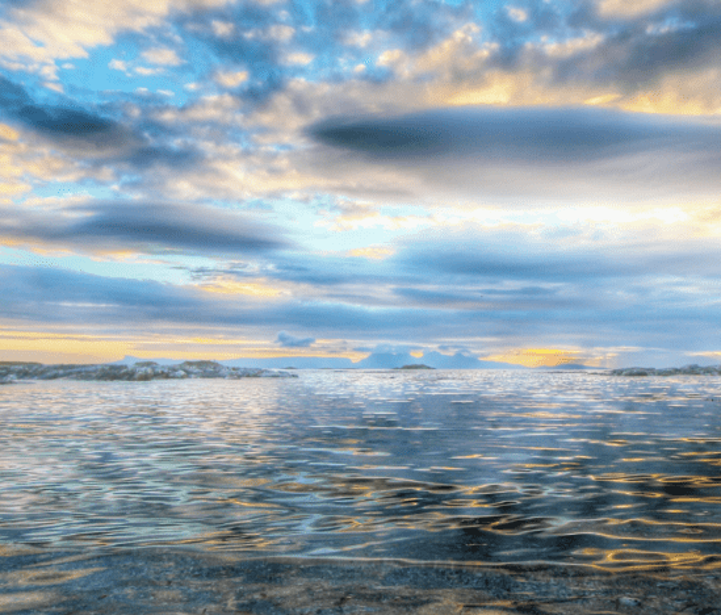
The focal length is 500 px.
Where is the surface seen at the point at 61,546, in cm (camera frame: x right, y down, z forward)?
(-381, 306, 679)

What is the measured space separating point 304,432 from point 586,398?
88.6 ft

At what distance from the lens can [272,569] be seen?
5737 millimetres

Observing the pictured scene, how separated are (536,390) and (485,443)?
124 feet

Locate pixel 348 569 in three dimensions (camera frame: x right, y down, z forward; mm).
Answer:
(-113, 2917, 5674)

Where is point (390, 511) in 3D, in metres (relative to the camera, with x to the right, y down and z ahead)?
(0.51, 3.30, 8.14)

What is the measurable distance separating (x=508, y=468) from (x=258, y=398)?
33.3 meters

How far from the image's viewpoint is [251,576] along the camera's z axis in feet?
18.2

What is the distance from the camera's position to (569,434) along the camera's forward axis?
1728 centimetres

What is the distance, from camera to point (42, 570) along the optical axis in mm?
5900

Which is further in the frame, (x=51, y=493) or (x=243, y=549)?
(x=51, y=493)

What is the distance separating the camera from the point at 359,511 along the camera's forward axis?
8200 millimetres

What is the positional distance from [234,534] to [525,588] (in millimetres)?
4047

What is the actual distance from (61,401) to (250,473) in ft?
112

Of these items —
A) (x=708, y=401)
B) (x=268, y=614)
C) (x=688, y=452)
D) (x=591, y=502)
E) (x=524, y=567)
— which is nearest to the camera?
(x=268, y=614)

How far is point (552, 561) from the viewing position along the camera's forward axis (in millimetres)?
5683

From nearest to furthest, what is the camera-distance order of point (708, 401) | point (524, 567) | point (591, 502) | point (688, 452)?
point (524, 567) → point (591, 502) → point (688, 452) → point (708, 401)

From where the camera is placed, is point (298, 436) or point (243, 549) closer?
point (243, 549)

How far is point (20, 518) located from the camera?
815cm

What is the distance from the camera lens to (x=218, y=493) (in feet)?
32.0

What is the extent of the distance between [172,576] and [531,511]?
17.1ft

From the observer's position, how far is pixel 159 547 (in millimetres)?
6663

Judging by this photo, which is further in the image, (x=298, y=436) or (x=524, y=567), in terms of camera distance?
(x=298, y=436)
